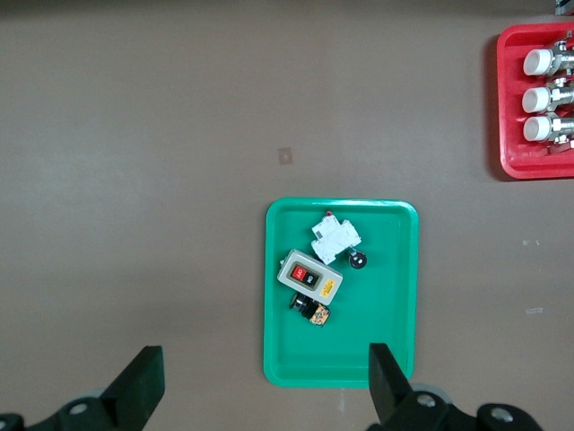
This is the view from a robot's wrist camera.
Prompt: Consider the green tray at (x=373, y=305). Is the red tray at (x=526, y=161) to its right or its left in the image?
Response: Right

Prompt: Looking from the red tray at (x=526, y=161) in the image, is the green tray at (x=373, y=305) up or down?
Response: Down

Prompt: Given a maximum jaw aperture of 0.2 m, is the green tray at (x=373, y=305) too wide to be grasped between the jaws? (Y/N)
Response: Y

